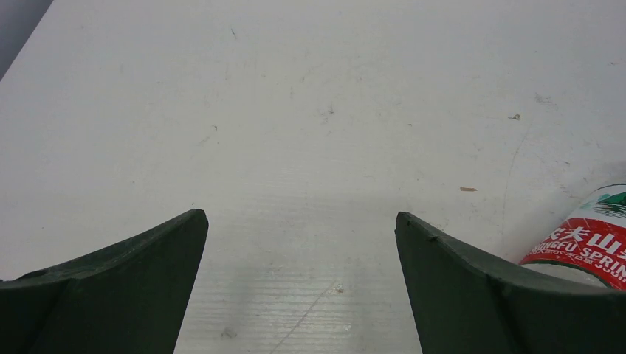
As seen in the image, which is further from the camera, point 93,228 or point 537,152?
point 537,152

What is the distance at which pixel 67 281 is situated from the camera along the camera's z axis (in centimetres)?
6.7

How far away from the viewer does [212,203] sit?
229 mm

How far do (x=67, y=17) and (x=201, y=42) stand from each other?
0.145 meters

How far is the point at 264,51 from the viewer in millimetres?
306

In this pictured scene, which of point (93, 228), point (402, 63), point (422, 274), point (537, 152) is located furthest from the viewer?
point (402, 63)

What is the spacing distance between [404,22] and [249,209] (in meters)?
0.258

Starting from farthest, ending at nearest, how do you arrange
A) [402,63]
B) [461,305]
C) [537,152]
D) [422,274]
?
[402,63], [537,152], [422,274], [461,305]

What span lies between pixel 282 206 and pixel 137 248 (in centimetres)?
13.8

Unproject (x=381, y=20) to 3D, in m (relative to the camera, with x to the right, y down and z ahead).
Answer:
(0.074, -0.170, 0.335)

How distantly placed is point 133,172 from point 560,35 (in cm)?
43.4

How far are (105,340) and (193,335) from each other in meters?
0.123

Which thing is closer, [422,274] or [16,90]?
[422,274]

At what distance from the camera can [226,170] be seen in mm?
242

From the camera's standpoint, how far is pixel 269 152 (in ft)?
0.824

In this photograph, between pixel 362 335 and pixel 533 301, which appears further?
pixel 362 335

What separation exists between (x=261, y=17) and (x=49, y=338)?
33.6 centimetres

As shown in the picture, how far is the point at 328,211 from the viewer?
0.229m

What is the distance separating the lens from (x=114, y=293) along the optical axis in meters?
0.081

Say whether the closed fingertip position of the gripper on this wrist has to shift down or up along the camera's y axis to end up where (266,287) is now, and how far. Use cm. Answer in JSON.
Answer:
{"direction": "down", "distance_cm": 5.1}

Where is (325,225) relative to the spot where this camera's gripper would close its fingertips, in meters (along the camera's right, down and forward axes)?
(0.015, 0.014, 0.074)

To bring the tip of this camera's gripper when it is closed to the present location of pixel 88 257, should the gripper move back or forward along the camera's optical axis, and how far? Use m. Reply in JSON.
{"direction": "back", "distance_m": 0.060}

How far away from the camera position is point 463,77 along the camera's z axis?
0.298 m

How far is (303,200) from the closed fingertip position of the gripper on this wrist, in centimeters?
8.3

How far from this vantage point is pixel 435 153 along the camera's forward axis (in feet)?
0.838

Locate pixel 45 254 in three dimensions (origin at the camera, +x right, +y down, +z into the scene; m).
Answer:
(-0.174, 0.048, 0.207)

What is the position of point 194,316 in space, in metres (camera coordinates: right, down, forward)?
(-0.071, 0.082, 0.193)
